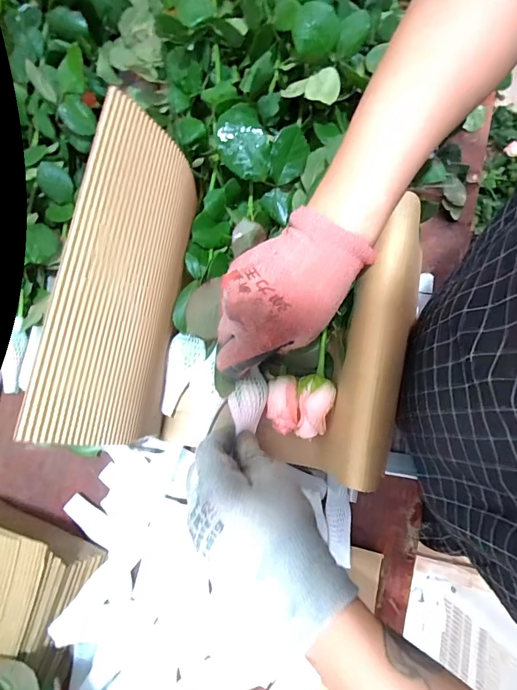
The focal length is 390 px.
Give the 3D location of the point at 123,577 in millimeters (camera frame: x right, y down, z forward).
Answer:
(-131, 225, 373)

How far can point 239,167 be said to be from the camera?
1.071ft

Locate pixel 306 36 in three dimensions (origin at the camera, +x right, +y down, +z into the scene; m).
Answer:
(0.040, -0.258, 0.325)

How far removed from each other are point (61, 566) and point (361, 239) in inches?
13.97

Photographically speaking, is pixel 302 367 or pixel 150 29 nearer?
pixel 302 367

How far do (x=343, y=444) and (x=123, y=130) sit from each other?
0.846ft

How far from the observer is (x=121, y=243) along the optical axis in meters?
0.276

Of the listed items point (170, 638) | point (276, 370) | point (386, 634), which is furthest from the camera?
point (170, 638)

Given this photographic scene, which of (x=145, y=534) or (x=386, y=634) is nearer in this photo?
(x=386, y=634)

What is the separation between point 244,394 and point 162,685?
29.2 cm

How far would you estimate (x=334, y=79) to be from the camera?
32.8 cm

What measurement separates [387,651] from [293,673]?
0.720 ft

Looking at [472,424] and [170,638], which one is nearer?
[472,424]

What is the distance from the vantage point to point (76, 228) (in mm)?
256

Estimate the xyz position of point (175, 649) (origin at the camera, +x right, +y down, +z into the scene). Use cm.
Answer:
(-7.8, 28.8, 36.4)

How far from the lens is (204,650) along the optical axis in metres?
0.369

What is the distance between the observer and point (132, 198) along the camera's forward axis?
0.897 ft

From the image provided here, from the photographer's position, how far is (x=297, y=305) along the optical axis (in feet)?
0.843

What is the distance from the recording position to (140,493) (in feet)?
1.286

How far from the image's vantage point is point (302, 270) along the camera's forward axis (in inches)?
10.05

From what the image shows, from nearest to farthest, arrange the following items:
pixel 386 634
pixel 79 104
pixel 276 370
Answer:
pixel 386 634, pixel 276 370, pixel 79 104

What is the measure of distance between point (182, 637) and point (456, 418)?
1.084 feet

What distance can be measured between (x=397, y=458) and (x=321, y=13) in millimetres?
404
